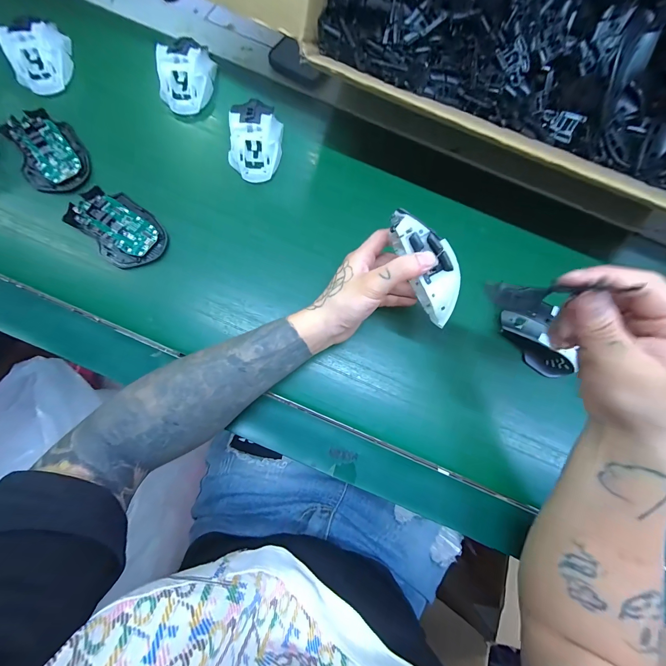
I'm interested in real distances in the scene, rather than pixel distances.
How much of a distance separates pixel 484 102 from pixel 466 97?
0.020 meters

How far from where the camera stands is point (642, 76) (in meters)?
0.315

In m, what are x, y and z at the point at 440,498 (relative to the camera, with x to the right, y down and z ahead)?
(0.118, 0.181, 0.310)

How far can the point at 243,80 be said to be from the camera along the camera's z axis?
1.359 feet

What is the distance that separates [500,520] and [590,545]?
8.1 centimetres

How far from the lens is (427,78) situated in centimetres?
30.0

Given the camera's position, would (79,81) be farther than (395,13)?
Yes

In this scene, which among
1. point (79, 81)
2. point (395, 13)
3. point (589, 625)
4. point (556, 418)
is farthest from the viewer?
point (79, 81)

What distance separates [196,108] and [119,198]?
0.531 feet

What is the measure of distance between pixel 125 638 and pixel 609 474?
1.114ft

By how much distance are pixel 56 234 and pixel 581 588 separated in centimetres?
63.6

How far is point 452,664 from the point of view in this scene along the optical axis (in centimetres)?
39.9

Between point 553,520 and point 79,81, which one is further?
point 79,81

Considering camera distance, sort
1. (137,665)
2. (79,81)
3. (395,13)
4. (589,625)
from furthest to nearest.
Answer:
(79,81) > (395,13) > (589,625) > (137,665)

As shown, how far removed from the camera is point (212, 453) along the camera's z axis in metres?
0.482

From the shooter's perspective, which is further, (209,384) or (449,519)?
(449,519)

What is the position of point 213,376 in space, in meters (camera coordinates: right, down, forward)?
(-0.109, 0.039, 0.257)

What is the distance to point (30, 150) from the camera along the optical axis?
0.348 metres

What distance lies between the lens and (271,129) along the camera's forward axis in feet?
1.186

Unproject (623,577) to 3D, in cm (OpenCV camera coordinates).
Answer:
(22.0, 18.5, 21.4)

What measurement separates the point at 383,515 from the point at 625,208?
0.560 metres

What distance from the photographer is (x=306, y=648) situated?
0.223 m

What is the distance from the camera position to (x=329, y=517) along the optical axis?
398mm
